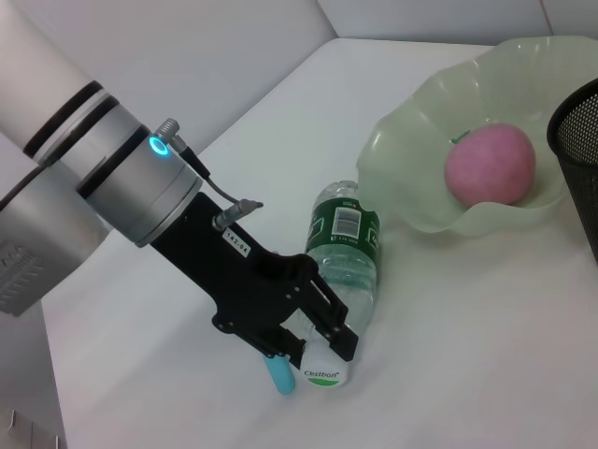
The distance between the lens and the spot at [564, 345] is 0.337 m.
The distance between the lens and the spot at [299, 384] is 0.427 m.
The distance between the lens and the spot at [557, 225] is 0.401 m.
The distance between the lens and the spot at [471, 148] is 0.423 m.
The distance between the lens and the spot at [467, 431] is 0.332 m.
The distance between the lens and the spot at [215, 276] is 0.342 m.
